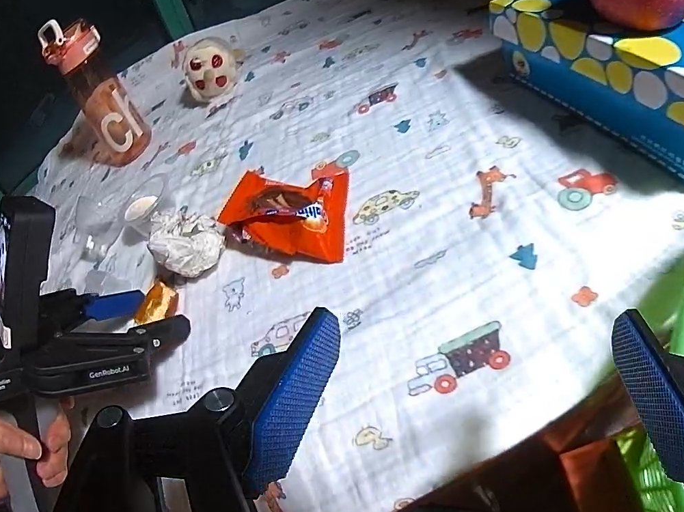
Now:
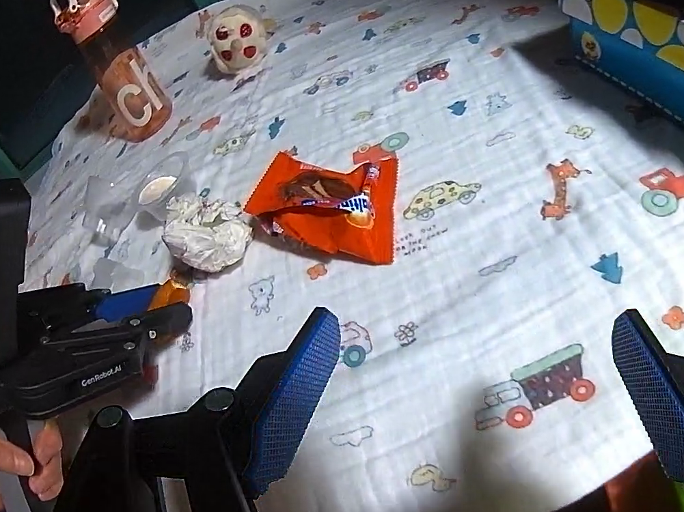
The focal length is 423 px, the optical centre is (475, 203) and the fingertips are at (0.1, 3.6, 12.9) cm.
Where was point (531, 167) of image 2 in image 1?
[463, 175]
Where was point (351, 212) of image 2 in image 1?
[306, 218]
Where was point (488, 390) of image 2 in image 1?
[419, 362]
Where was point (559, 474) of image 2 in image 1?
[479, 433]
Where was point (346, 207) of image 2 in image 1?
[302, 215]
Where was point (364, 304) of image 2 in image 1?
[318, 296]
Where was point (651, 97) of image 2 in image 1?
[574, 107]
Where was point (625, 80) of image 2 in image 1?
[551, 92]
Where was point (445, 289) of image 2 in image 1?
[386, 281]
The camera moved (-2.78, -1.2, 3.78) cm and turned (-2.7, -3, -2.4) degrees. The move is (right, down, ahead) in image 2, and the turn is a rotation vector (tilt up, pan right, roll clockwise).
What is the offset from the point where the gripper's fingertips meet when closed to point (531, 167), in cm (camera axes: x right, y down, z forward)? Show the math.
In image 1: (463, 175)
Lens distortion: small
With the camera's turn undone = (463, 175) rotated by (2.7, 3, 2.4) degrees = (487, 155)
Parallax in x = 487 - 531 = -44 px
Pixels from centre = 487 - 475 = 12 px
Depth = (focal length × move right - pixels from centre × move ahead) / parallax = (423 × (-2.78) - 12 × 3.78) / (-44) = (-1175.94 - 45.36) / (-44) = -1221.3 / (-44) = 27.8 cm
Right of the camera = (x - centre x) × depth / focal length = (531 - 475) × 27.8 / 423 = 3.7 cm
Down from the camera = (y - centre y) × depth / focal length = (167 - 203) × 27.8 / 423 = -2.4 cm
Offset = (right, down, depth) - fingertips = (3.7, -2.4, 27.8) - (0.1, 3.6, 12.9) = (3.6, -6.0, 14.9) cm
Between the fingers? no
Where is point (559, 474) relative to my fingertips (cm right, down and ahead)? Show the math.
In image 1: (479, 433)
Lens distortion: too large to triangulate
Estimated depth ≈ 14.7 cm
Right of the camera ≈ 3.5 cm
Down from the camera ≈ 11.3 cm
Offset = (right, down, depth) - fingertips = (3.5, 11.3, 14.7) - (0.1, 3.6, 12.9) = (3.4, 7.7, 1.8) cm
Between the fingers? no
